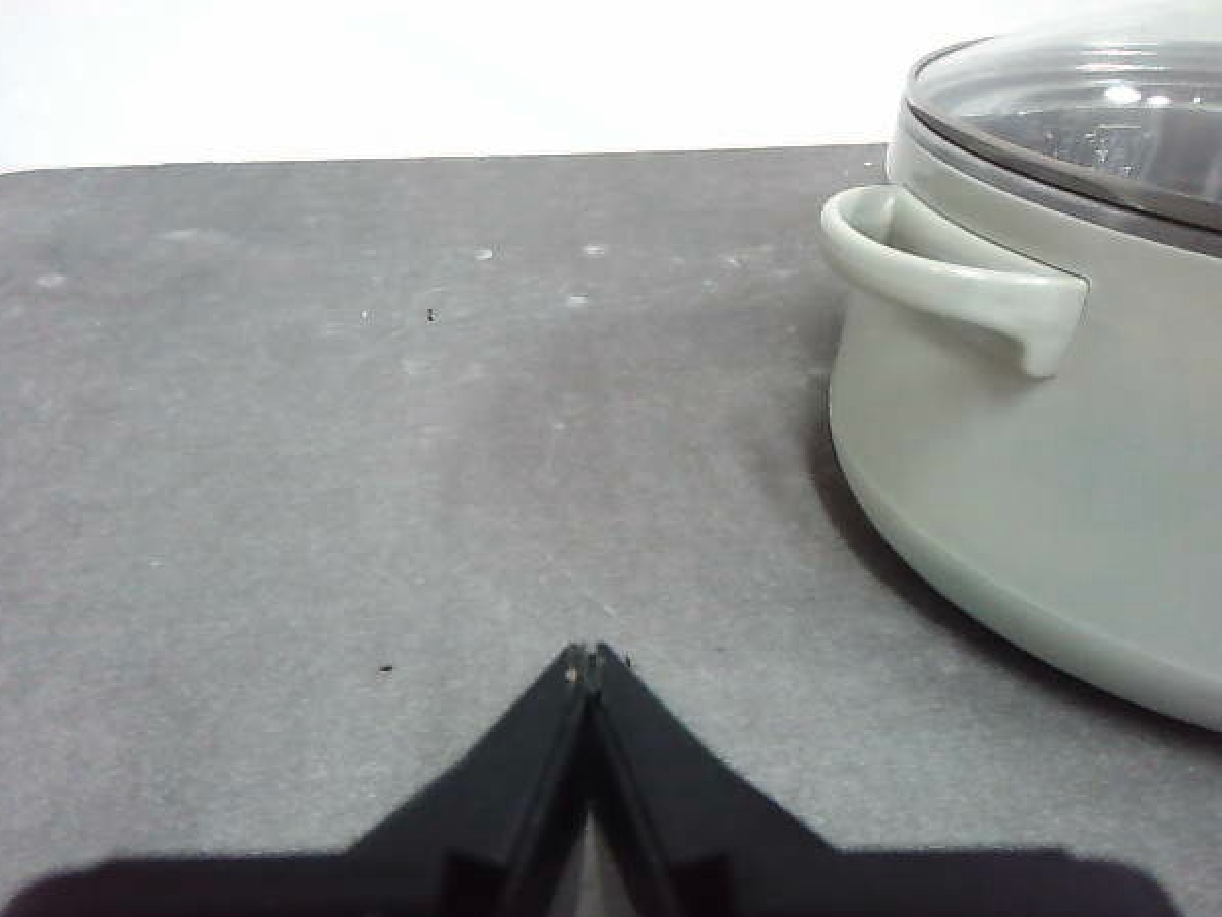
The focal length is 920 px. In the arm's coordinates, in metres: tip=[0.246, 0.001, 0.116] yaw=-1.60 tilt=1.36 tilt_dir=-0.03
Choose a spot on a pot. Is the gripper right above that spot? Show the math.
Pot: at (1060, 468)
Where the gripper would land: below the image
Offset right in the image ~ 0.114 m
Offset up in the image ~ 0.104 m
Image right, in the arm's axes = (cos(yaw), sin(yaw)) = (cos(-1.60), sin(-1.60)) = (-0.029, -1.000)
Image up, in the arm's axes = (-sin(yaw), cos(yaw)) = (1.000, -0.029)
Move = offset right * image right + offset up * image up = 0.114 * (-0.029, -1.000) + 0.104 * (1.000, -0.029) = (0.101, -0.117) m
Goal = tip + move = (0.246, 0.001) + (0.101, -0.117) = (0.347, -0.116) m
Length of the move = sqrt(0.101**2 + (-0.117)**2) = 0.155 m
Lined up (within 0.02 m)? 0.155 >= 0.02, so no
